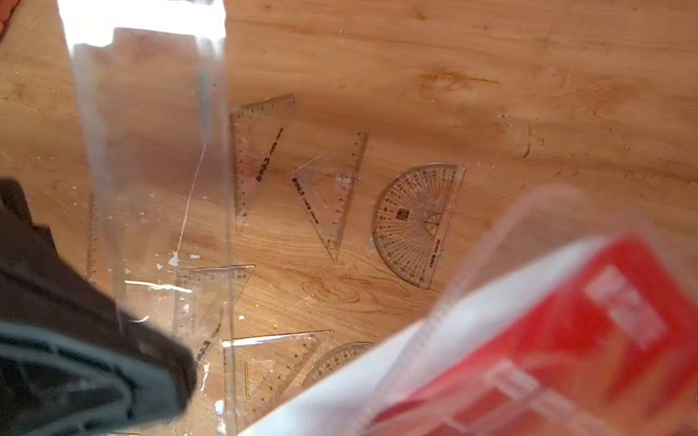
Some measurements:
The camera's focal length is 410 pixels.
**How much more depth does point [576, 7] have than point [281, 307]?**
~7.8 cm

**Find the real distance, not the image one, between point [298, 204] and point [463, 54].**
~18.8 cm

**Between point [546, 165] and point [576, 7], how far is it?**
~13.9 cm

**Tell me the distance from the camera to point [463, 54].**
~39.9 cm

**Give me the direct distance from point [692, 119] to point [668, 168].**
~4.0 cm

**Give me the range from the camera to point [668, 168].**
~35.2 cm

**How far does point [546, 165] lie from the point of view of this shot?**
~35.8 cm

